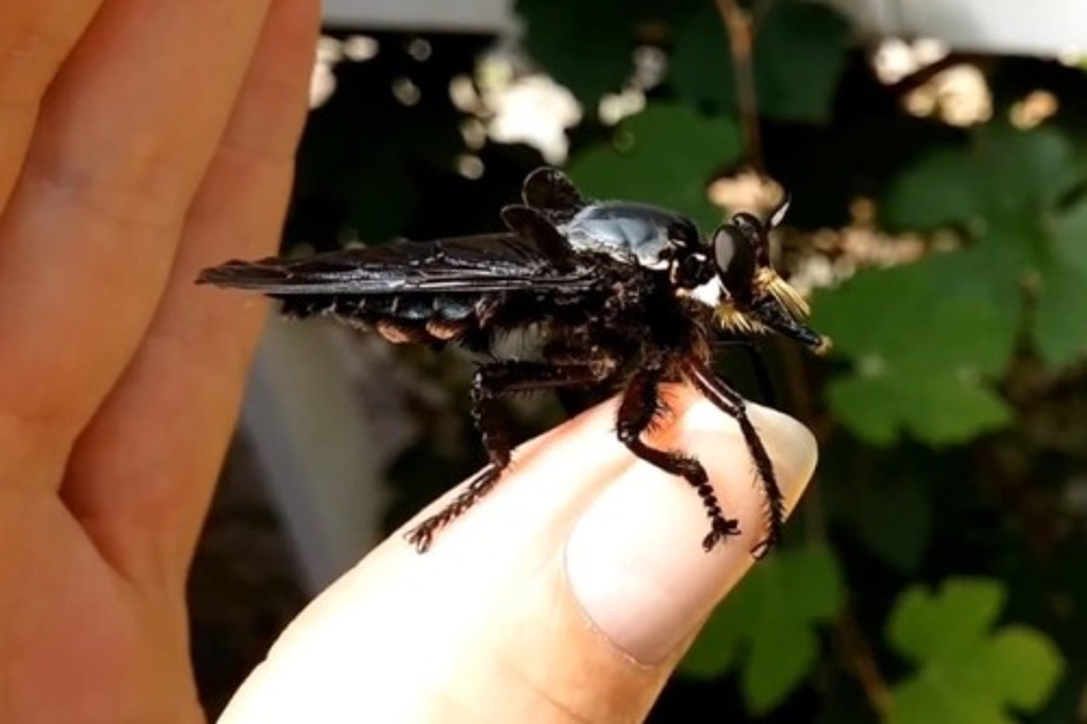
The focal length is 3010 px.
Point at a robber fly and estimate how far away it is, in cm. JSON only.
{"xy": [575, 307], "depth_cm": 18.9}
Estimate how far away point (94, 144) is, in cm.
17.4
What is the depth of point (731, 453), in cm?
18.6
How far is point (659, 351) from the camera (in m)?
0.190
